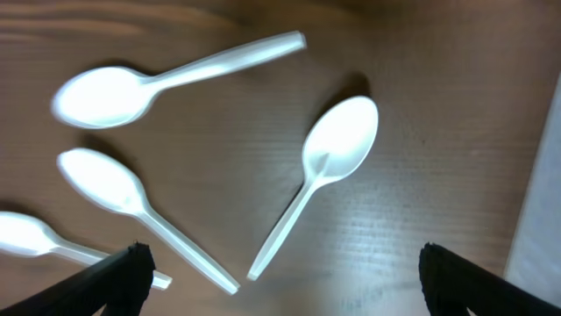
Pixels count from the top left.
**Question:** How far left or right should I steer the arm to line up with the white plastic spoon located at (30, 240) (centimetres)? Spell it out.
**Answer:** Left twenty-two centimetres

